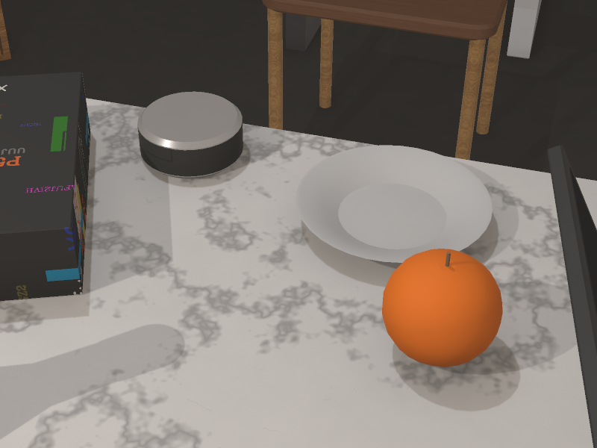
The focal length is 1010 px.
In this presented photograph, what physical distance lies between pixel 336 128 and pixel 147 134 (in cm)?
157.0

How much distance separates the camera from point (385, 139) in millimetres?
2312

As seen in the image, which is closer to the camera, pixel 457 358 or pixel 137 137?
pixel 457 358

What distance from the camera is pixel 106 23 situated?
9.041ft

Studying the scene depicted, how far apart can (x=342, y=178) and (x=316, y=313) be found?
0.477 feet

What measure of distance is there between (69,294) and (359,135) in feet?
5.49

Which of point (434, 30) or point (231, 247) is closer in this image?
point (231, 247)

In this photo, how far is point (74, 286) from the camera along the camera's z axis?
2.269 feet

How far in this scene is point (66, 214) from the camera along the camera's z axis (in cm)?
67.2

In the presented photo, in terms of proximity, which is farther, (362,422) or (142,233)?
(142,233)

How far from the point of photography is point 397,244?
73.7 centimetres

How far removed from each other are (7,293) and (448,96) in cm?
189.9

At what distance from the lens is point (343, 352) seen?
656 millimetres

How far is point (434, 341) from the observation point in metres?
0.61

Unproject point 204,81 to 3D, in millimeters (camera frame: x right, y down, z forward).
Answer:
(-236, -357, 2514)

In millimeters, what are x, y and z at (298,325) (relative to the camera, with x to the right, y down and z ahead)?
(0, 68, 675)

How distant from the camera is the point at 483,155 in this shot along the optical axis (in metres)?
2.26

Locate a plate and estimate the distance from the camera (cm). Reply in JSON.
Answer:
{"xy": [392, 202], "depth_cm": 77.7}
